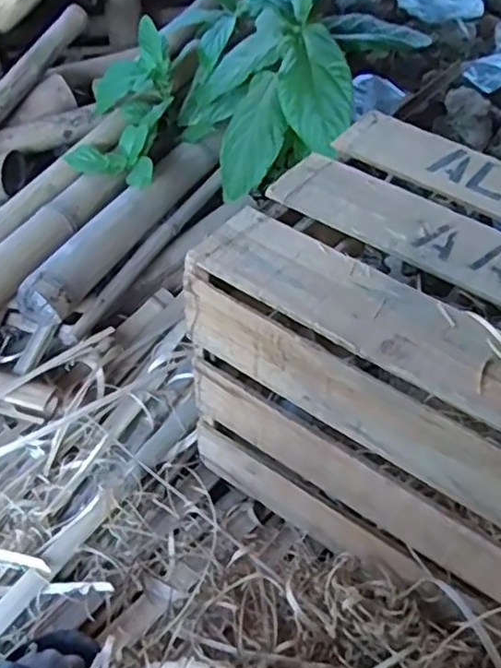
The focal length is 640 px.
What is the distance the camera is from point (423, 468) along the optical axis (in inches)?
21.54

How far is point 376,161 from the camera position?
0.709 metres

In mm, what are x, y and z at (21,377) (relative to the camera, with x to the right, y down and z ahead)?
(-310, 59, 871)

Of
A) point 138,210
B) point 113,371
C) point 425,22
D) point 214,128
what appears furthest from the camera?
point 425,22

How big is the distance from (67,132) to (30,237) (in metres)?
0.286

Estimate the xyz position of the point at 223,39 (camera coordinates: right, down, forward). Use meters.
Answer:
(-0.049, -0.538, 1.169)

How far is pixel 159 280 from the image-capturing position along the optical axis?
3.570 ft

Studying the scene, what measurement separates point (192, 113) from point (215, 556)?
2.630ft

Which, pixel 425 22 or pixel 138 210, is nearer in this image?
pixel 138 210

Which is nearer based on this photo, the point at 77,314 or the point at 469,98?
the point at 77,314

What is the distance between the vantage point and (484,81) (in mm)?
1530

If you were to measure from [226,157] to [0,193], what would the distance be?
390 millimetres

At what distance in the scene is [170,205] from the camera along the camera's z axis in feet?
3.658

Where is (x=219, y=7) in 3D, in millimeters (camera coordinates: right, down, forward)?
(-60, -622, 1222)

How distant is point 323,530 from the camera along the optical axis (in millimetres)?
749

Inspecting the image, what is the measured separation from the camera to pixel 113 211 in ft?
3.384

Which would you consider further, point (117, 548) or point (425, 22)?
point (425, 22)

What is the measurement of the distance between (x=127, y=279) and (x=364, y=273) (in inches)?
20.50

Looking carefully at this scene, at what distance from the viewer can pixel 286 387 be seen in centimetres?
61.0

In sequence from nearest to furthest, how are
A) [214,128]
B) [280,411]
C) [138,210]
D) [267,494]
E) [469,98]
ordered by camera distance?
[280,411] → [267,494] → [138,210] → [214,128] → [469,98]

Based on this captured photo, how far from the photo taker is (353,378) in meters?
0.540

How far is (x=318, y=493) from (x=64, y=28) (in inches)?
39.19

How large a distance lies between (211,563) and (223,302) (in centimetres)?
33.5
